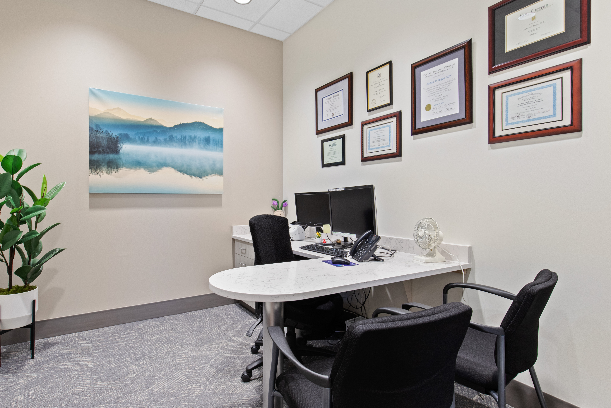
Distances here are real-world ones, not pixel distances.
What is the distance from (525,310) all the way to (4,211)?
139 inches

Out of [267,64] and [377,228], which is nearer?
[377,228]

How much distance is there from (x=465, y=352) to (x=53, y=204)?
3231 mm

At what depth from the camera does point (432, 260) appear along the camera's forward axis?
6.78 feet

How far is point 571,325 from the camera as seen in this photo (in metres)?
1.70

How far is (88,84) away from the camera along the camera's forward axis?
288cm

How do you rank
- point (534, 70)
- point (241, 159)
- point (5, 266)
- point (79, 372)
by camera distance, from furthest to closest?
point (241, 159)
point (5, 266)
point (79, 372)
point (534, 70)

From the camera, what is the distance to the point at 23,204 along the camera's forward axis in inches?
89.4

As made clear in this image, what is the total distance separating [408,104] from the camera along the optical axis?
247 cm

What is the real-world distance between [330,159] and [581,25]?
1.99m

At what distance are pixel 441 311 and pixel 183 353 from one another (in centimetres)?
218

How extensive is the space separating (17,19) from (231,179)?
7.40 feet

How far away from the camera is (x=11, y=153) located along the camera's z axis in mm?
2279

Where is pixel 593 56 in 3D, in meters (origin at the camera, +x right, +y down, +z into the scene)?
(1.39, -0.72, 1.62)

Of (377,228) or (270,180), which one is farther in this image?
(270,180)

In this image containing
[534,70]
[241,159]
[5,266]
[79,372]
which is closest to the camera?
[534,70]

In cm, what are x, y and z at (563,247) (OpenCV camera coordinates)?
(131, 22, 172)

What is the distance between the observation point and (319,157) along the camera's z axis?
134 inches

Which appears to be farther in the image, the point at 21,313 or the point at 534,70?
the point at 21,313

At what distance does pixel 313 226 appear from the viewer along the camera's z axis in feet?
10.4

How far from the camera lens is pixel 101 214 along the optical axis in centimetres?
294

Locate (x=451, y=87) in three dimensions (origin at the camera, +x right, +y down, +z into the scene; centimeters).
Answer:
(96, -77, 217)

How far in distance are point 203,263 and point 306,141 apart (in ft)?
5.68
